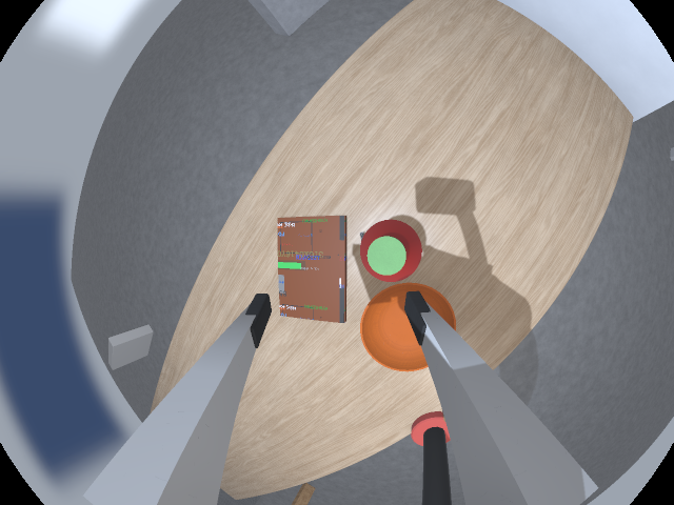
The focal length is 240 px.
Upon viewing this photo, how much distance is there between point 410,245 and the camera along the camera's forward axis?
0.21 meters

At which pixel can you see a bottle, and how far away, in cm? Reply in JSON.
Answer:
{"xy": [391, 250], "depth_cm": 17.9}

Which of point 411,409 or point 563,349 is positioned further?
point 563,349

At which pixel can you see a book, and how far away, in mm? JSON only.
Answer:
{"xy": [313, 267], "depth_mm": 386}

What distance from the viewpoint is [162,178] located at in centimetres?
153.2

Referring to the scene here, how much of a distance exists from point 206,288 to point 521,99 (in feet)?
2.41

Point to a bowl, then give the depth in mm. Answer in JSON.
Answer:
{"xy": [395, 328], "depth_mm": 365}

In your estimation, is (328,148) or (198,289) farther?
(198,289)

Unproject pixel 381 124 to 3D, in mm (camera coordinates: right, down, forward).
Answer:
(73, -209, 350)

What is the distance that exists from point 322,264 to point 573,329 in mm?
1463

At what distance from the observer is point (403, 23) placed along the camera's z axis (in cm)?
31.4

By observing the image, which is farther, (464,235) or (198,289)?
(198,289)

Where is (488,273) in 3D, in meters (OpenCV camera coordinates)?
(0.234, 0.032, 0.322)

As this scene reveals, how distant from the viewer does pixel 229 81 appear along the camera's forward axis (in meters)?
1.30

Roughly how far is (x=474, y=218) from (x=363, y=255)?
21.2 cm

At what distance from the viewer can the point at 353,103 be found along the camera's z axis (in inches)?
14.16

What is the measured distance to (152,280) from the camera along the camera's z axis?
1.65 metres

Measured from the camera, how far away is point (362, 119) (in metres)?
0.36

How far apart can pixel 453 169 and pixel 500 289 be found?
7.98 inches

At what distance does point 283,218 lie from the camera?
39.5 centimetres
